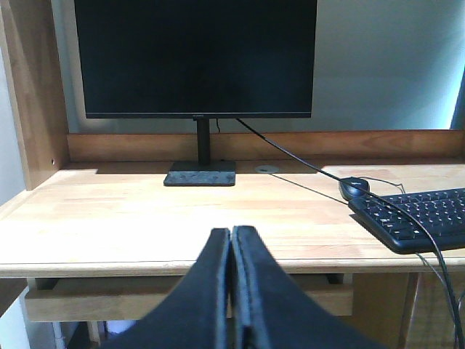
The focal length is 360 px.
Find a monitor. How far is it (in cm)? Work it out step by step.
Pixel: (194, 58)
Edge pixels: (83, 92), (312, 92)
Size in pixels = 312 - 83 = 229 px
True size ~ 53.9 cm
Distance = focal length * true size / size in pixels = 360 * 53.9 / 229 = 84.7 cm
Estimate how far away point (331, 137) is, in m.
1.045
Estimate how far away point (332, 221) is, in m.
0.683
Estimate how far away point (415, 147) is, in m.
1.060
